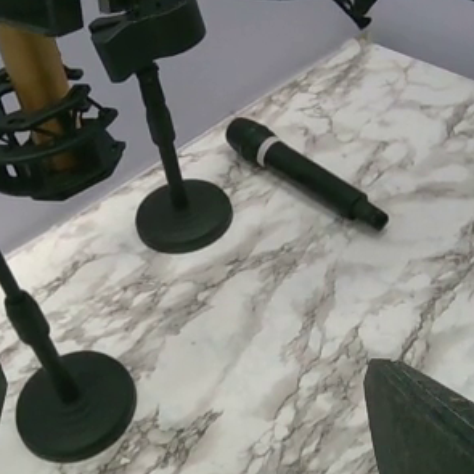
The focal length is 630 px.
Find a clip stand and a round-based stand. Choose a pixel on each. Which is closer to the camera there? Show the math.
Clip stand: at (187, 214), depth ≈ 69.9 cm
Round-based stand: at (58, 431), depth ≈ 54.1 cm
Depths: 54.1 < 69.9
Answer: round-based stand
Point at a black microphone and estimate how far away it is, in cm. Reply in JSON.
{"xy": [251, 138], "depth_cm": 74.4}
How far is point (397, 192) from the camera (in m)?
0.697
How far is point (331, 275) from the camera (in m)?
0.631
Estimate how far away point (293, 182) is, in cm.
71.5
